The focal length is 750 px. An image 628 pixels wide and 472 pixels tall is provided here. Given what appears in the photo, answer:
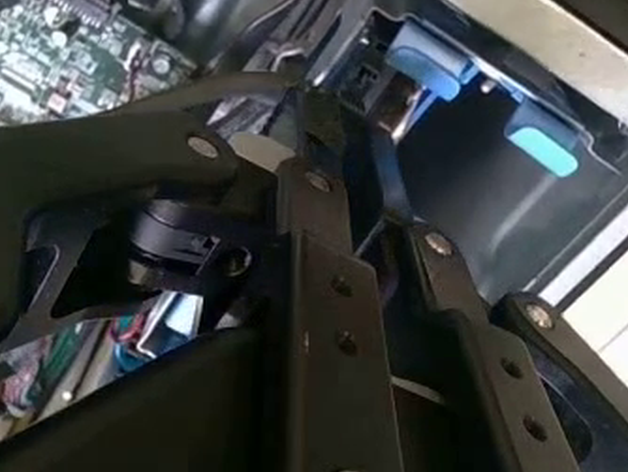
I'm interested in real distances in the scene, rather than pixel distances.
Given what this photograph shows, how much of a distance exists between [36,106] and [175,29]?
70 millimetres

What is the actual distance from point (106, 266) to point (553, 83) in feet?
0.337

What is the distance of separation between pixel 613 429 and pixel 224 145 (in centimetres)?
6.7

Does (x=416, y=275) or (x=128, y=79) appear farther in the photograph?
(x=128, y=79)

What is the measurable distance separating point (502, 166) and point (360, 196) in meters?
0.098

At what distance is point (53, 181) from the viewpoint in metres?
0.087

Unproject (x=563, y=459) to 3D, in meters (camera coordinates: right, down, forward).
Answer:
(0.027, 0.024, 0.082)

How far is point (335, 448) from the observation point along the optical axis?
0.232ft

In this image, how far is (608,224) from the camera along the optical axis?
0.528 ft

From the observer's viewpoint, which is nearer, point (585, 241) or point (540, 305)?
point (540, 305)

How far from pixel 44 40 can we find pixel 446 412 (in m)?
0.260

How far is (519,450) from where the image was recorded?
0.079 meters

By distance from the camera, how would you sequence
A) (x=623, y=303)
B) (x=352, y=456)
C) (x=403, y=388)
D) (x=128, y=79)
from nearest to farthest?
1. (x=352, y=456)
2. (x=403, y=388)
3. (x=128, y=79)
4. (x=623, y=303)

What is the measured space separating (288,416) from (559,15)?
98mm

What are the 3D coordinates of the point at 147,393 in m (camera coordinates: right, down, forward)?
(-0.017, 0.016, 0.075)

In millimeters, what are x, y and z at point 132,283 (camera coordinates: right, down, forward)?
(-26, 7, 109)

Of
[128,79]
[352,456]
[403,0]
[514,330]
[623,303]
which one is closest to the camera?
[352,456]

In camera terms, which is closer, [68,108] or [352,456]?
[352,456]

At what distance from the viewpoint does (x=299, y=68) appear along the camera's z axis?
7.06 inches

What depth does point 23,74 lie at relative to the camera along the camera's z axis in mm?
303

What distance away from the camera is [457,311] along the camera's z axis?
103mm

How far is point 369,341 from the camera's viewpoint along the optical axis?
86 millimetres

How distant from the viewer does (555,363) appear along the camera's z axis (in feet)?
0.354
